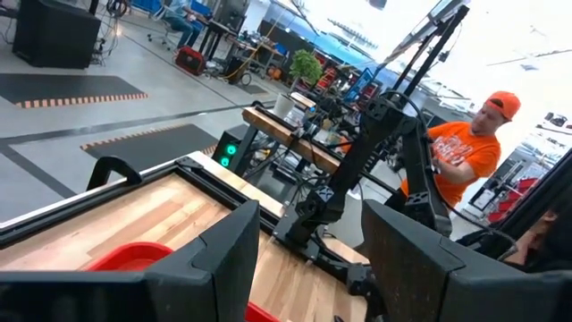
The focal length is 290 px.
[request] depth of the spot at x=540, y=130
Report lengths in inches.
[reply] About 164.1 in.
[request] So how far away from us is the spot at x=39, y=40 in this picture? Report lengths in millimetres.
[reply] About 2749 mm.
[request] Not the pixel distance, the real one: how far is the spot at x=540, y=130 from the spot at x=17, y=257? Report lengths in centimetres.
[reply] About 557.0 cm.
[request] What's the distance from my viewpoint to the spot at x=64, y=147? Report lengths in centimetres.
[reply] About 206.3 cm.
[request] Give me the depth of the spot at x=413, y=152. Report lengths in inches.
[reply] About 21.7 in.
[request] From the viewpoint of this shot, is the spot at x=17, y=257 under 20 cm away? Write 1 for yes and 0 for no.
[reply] 0
